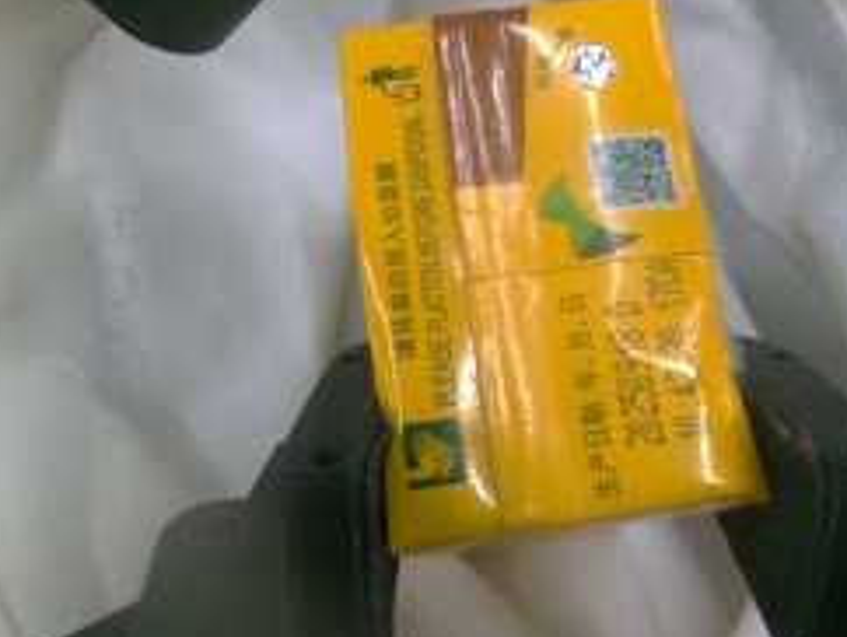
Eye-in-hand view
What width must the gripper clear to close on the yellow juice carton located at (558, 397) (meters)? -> 0.040 m
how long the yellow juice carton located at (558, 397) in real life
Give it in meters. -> 0.060 m
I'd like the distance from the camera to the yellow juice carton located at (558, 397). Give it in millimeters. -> 84 mm
